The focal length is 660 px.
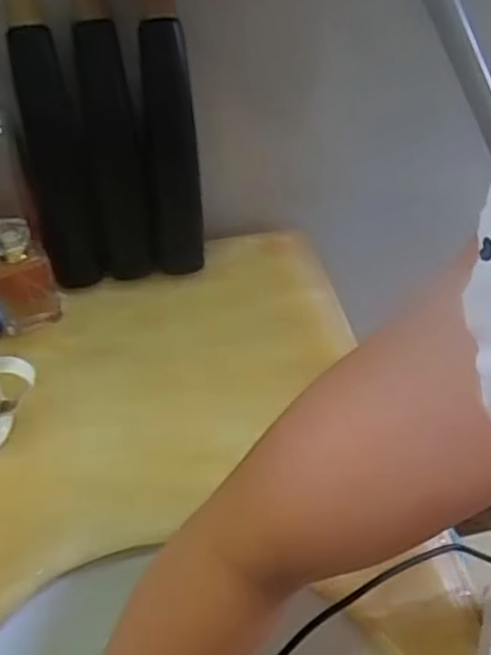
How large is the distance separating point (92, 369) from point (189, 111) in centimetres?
24.2

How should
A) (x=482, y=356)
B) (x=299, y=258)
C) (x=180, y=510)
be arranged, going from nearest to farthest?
1. (x=482, y=356)
2. (x=180, y=510)
3. (x=299, y=258)

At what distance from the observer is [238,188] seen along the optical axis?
0.652 metres

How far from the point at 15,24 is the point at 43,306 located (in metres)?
0.242

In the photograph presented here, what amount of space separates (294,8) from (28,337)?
35.7 centimetres

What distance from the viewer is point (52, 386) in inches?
22.25

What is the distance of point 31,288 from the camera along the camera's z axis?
1.981ft

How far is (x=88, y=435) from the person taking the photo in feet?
1.764

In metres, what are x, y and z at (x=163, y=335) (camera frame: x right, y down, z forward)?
(-0.075, 0.007, 0.603)

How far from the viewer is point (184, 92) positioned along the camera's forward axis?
561mm

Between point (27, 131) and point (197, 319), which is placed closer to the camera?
point (27, 131)

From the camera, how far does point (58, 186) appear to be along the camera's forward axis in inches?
23.94

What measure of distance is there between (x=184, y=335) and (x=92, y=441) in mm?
128

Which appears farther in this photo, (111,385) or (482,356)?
(111,385)

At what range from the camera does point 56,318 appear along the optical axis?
0.613 metres

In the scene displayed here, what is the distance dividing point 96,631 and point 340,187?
1.544 ft

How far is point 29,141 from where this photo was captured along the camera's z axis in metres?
0.562

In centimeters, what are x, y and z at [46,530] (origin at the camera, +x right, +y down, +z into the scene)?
(-14.8, 15.0, 48.5)

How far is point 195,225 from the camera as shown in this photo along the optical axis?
2.251 feet

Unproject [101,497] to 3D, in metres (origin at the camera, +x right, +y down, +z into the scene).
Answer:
(-0.111, 0.130, 0.502)

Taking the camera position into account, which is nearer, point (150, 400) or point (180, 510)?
point (180, 510)

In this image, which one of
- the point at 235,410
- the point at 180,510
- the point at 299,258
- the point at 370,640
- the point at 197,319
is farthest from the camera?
the point at 299,258

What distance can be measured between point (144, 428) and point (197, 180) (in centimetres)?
24.2
